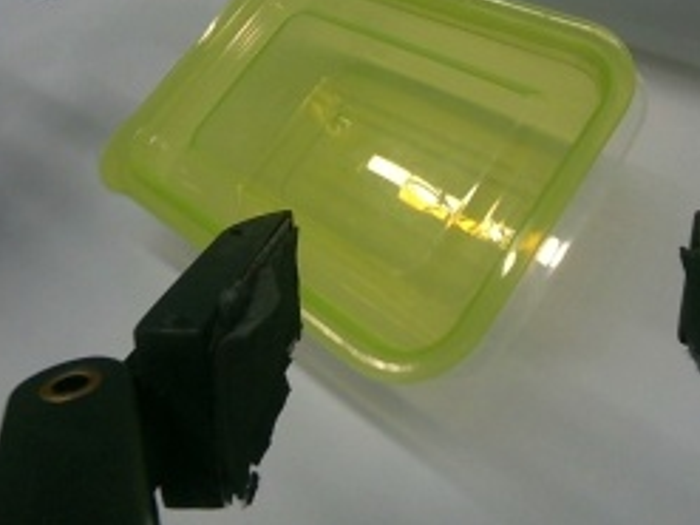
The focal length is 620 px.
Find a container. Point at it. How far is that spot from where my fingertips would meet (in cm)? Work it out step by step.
Where the fingertips would meet: at (487, 254), depth ~ 11.2 cm
Container: at (392, 146), depth ~ 23.2 cm
Ahead = object depth - fingertip depth = 23.2 - 11.2 = 12.0 cm
Right of the fingertips ~ -2.6 cm
Down from the fingertips ~ -3.3 cm
Distance = sqrt(ahead**2 + right**2 + down**2) = sqrt(12.0**2 + (-2.6)**2 + (-3.3)**2) = 12.7 cm
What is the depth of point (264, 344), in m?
0.083
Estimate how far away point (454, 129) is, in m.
0.226
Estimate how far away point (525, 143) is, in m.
0.214
